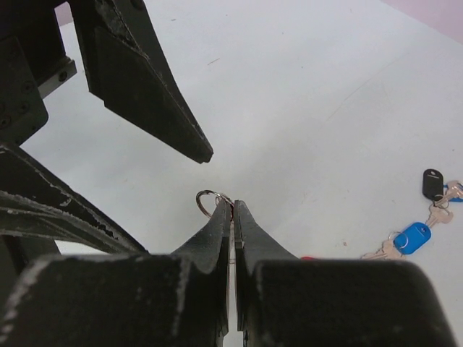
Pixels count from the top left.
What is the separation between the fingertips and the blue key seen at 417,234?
roughly 10.3 in
